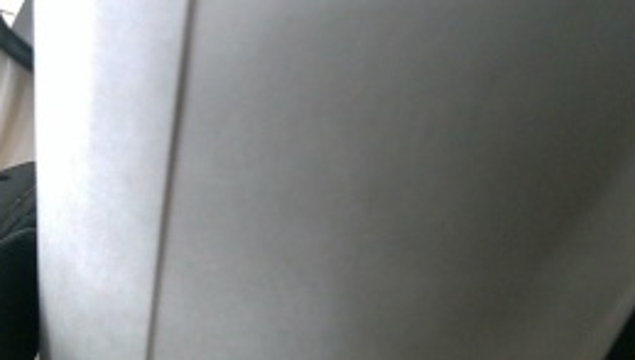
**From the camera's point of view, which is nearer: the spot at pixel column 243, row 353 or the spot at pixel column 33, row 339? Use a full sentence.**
Between the spot at pixel column 243, row 353 and the spot at pixel column 33, row 339, the one that comes first in depth is the spot at pixel column 243, row 353.

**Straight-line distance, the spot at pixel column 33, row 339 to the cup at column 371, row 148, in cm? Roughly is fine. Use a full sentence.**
Measured in 3D, the distance from the spot at pixel column 33, row 339 to the cup at column 371, row 148 is 6cm.

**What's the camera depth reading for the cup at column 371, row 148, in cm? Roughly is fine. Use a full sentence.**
From the viewpoint of this photo, the cup at column 371, row 148 is 4cm away.

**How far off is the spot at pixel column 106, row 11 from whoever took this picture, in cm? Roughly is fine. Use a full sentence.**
The depth at the spot at pixel column 106, row 11 is 4cm.

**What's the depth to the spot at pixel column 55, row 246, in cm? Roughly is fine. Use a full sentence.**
The distance between the lens and the spot at pixel column 55, row 246 is 6cm.

